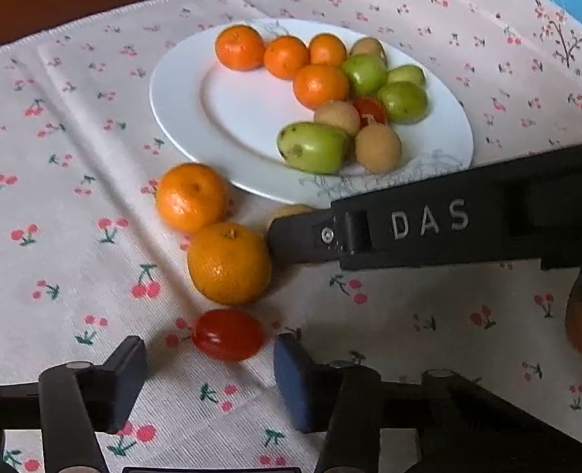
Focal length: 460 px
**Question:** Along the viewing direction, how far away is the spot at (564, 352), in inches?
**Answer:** around 7.5 in

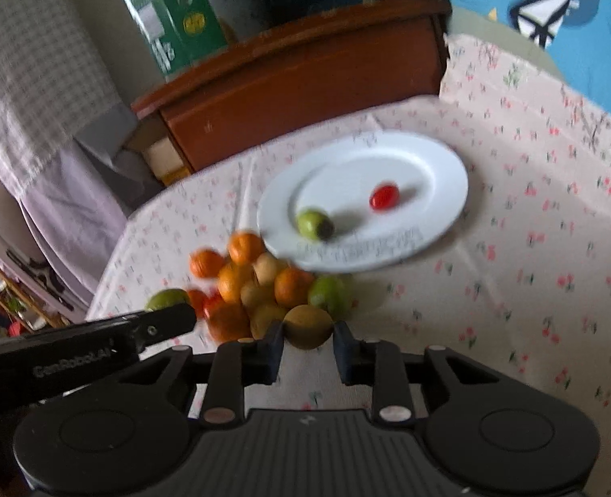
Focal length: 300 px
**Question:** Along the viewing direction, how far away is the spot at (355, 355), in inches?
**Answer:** around 3.8 in

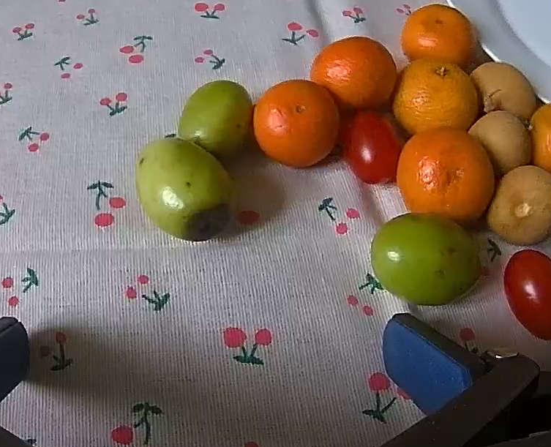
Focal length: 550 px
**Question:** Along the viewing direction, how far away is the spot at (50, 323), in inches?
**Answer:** around 5.9 in

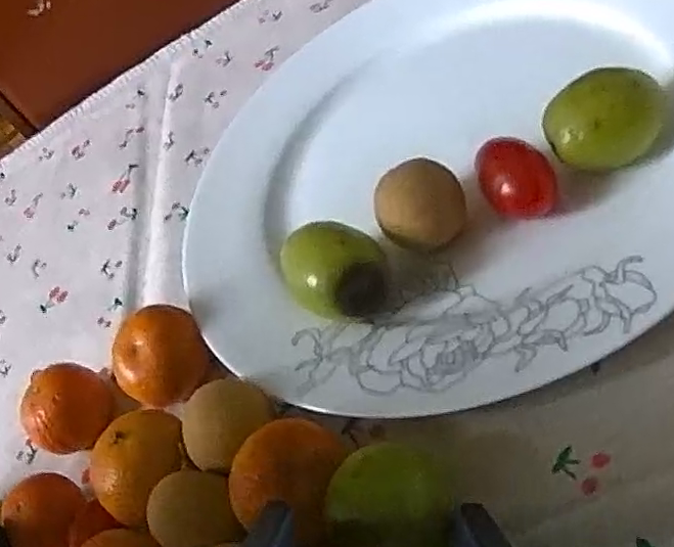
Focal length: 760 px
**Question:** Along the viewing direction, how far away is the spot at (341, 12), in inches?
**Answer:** around 13.6 in

